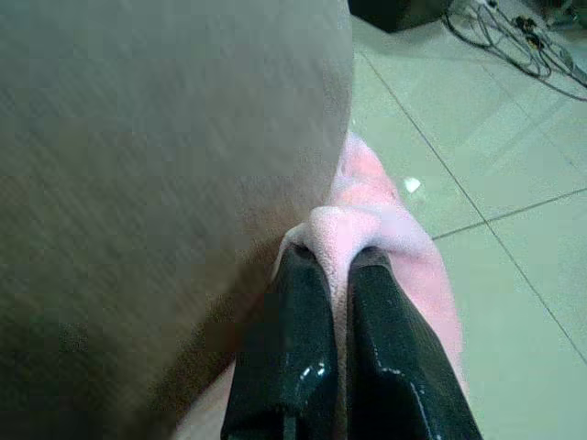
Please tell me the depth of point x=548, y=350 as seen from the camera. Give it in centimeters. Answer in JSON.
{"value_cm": 65.1}
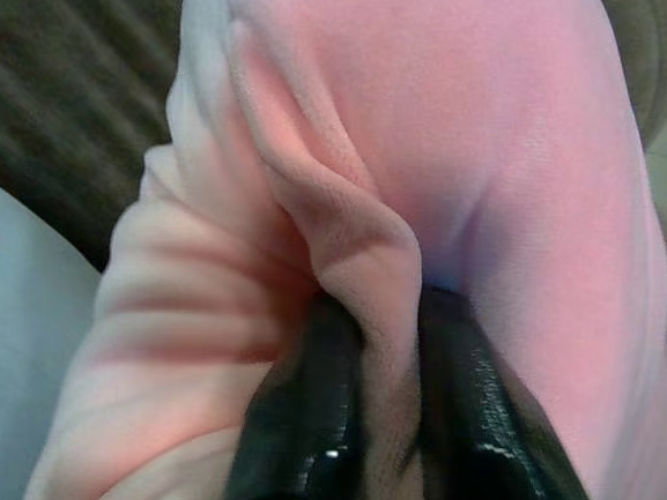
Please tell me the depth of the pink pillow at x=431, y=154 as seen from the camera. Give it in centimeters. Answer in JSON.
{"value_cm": 8.4}
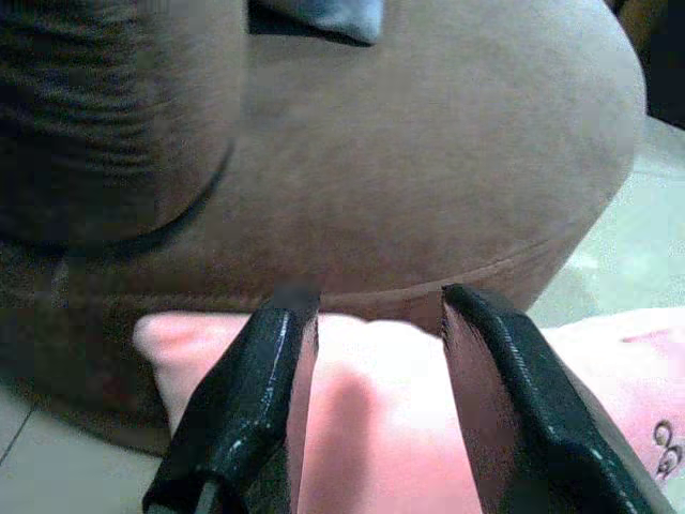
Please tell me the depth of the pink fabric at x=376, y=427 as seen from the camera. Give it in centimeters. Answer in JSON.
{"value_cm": 14.4}
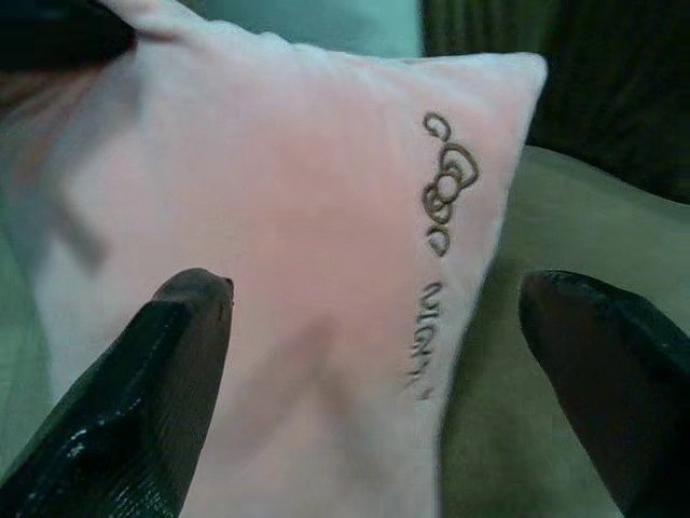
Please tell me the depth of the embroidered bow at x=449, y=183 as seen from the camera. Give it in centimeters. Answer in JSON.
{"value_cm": 19.8}
